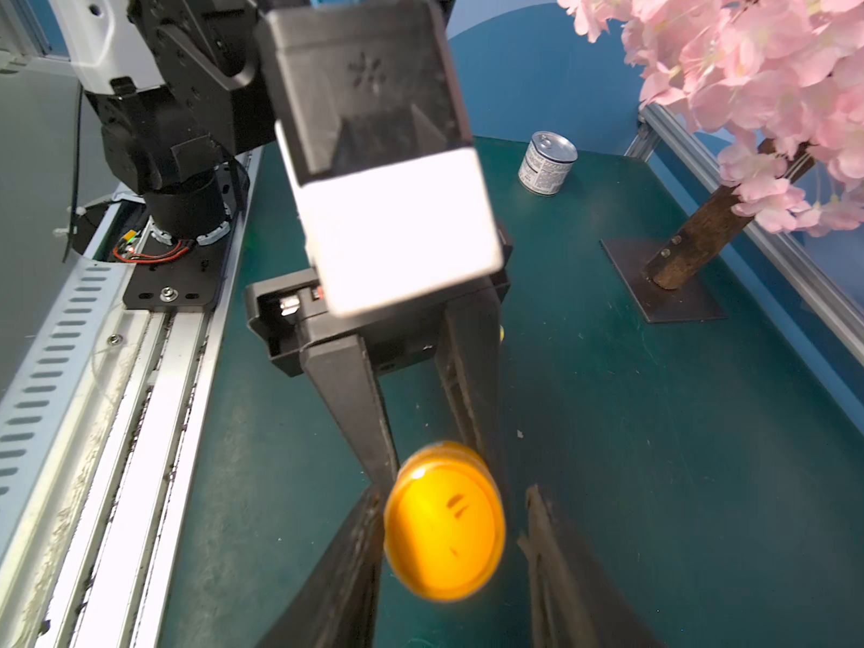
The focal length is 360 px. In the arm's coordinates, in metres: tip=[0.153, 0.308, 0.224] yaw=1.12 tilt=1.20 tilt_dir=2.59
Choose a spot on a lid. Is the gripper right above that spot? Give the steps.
Lid: pixel (443, 538)
Spot straight below the gripper: (371, 596)
Gap right in the picture: about -0.001 m
Gap up in the picture: about -0.005 m, after correcting for the viewing angle (in raw pixels, the point is above the landing spot)
Picture right, in the arm's axes = (cos(yaw), sin(yaw)) = (cos(1.12), sin(1.12)) = (0.436, 0.900)
Picture up, in the arm's axes = (-sin(yaw), cos(yaw)) = (-0.900, 0.436)
Move = gap right * picture right + gap up * picture up = -0.001 * (0.436, 0.900) + (-0.005) * (-0.900, 0.436) = (0.004, -0.003) m
Target = tip + move = (0.153, 0.308) + (0.004, -0.003) = (0.157, 0.305) m
Length of the move = sqrt(0.004^2 + (-0.003)^2) = 0.005 m
Lined up (within 0.02 m)? 0.005 < 0.02, so yes
